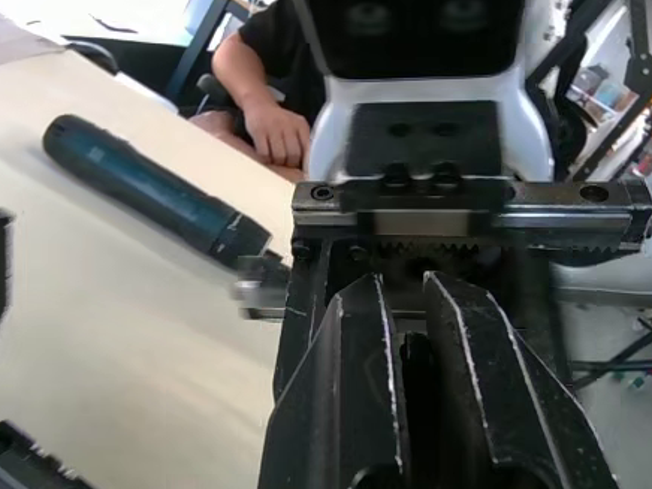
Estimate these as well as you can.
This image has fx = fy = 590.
Input: Please tell me the depth of pixel <609, 251> as seen from the camera. Report lengths in mm. Digits only.
Output: 127
Input: From the camera, how far is pixel <413, 211>? Report lengths in mm. Digits only.
Output: 124
Input: Estimate the distance from the camera to pixel <453, 139>. Report lengths in mm. Digits only.
Output: 132
Input: Tell me which of pixel <283, 400> and pixel <417, 74> is more distant from the lens.
Output: pixel <417, 74>
